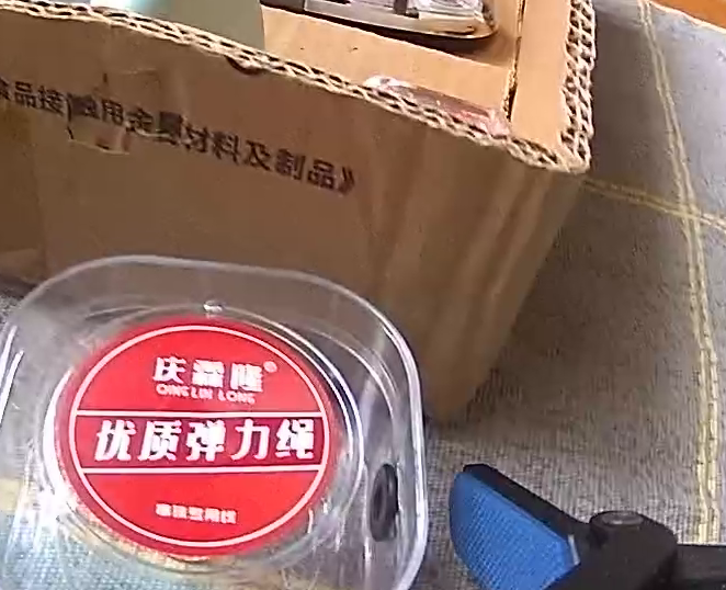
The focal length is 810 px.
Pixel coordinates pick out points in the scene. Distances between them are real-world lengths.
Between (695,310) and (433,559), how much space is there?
0.12 meters

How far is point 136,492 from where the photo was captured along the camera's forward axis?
110mm

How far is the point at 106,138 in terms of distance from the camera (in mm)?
141

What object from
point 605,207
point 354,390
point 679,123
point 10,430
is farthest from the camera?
point 679,123

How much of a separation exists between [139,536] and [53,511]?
13 mm

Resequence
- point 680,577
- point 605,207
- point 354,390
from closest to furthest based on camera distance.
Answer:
point 680,577
point 354,390
point 605,207

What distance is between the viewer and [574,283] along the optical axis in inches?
8.81

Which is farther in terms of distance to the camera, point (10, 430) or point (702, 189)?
point (702, 189)

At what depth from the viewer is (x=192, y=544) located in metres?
0.11

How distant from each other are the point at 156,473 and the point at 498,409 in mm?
98

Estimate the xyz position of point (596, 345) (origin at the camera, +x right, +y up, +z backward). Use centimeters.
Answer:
(6.2, -1.3, -21.0)

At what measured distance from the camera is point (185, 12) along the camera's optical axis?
6.90 inches

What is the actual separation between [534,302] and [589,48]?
0.07 metres

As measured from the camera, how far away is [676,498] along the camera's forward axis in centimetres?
18.3

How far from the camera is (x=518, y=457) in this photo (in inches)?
7.17

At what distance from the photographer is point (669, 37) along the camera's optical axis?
34.6 cm

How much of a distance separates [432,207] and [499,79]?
128mm

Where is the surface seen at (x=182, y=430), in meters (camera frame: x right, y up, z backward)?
(-0.028, -0.021, -0.124)

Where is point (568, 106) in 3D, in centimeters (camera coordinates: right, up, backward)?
(3.8, 3.3, -14.3)

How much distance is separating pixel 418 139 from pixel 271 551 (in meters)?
0.07

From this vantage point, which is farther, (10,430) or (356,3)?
(356,3)

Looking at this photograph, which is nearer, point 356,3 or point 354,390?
point 354,390

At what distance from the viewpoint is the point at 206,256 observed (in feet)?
0.51
